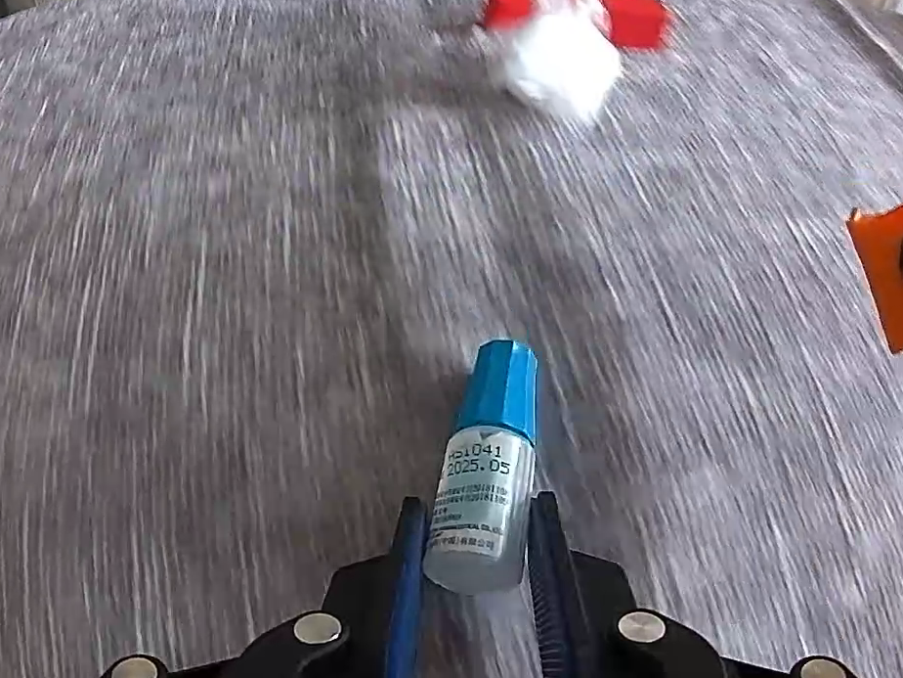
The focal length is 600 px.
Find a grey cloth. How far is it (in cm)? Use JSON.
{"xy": [91, 319], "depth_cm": 14.6}
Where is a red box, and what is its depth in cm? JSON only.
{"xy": [638, 17], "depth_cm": 22.0}
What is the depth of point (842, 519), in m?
0.141
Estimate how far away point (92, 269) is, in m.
0.154
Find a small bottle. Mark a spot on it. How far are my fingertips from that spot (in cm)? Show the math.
Where the fingertips would meet: pixel (481, 520), depth ≈ 13.1 cm
Small bottle: pixel (487, 485), depth ≈ 11.3 cm
Forward = object depth − fingertip depth = 11.3 − 13.1 = -1.8 cm
Right of the fingertips ≈ 0.1 cm
Down from the fingertips ≈ -1.2 cm
Distance = √(forward² + right² + down²) = √((-1.8)² + 0.1² + (-1.2)²) = 2.2 cm
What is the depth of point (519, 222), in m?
0.176
